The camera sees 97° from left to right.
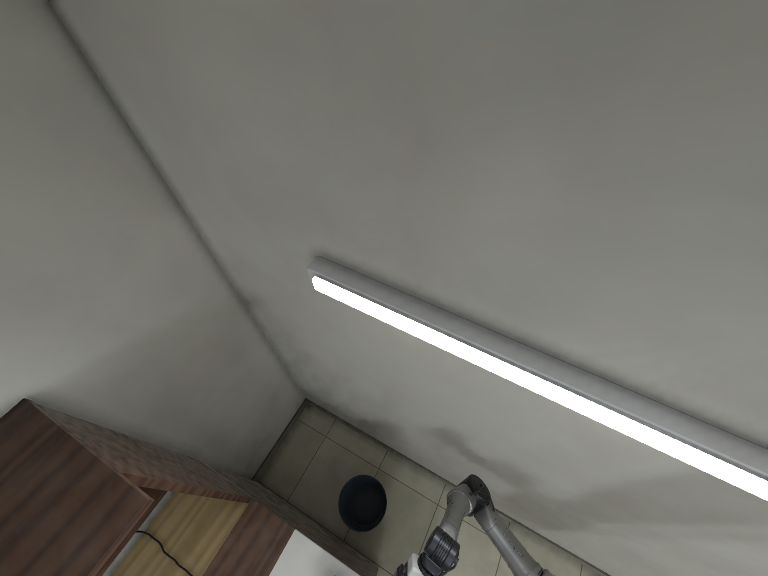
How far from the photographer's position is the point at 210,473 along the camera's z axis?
50.06 inches

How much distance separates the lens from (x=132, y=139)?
2.405 ft

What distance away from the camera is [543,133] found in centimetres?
33.4

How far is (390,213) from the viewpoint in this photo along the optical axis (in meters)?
0.526

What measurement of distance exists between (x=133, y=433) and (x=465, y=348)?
3.564ft

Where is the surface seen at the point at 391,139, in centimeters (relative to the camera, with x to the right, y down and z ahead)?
(0.9, -18.7, 42.5)

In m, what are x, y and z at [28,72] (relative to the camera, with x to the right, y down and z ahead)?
(-0.588, -0.356, 0.558)

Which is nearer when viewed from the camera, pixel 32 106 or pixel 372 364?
pixel 32 106

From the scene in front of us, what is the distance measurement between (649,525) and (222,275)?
1495 mm

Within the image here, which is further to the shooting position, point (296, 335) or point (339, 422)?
point (339, 422)

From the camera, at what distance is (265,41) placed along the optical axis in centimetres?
40.9

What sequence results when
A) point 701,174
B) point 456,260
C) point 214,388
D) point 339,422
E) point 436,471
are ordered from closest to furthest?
1. point 701,174
2. point 456,260
3. point 214,388
4. point 436,471
5. point 339,422

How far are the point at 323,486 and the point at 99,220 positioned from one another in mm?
1872

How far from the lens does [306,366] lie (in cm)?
156.8

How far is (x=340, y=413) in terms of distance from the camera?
2049mm

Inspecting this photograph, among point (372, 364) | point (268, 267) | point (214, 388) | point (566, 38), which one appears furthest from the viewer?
point (214, 388)

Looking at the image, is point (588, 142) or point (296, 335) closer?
point (588, 142)

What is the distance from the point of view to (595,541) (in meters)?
1.375

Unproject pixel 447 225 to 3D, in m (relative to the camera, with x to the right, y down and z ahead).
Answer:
(0.092, -0.090, 0.487)

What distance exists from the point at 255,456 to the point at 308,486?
37.9 centimetres

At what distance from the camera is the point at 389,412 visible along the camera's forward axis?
1.451 m

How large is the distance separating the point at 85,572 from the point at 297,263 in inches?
26.02

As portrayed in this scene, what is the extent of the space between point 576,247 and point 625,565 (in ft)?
5.818
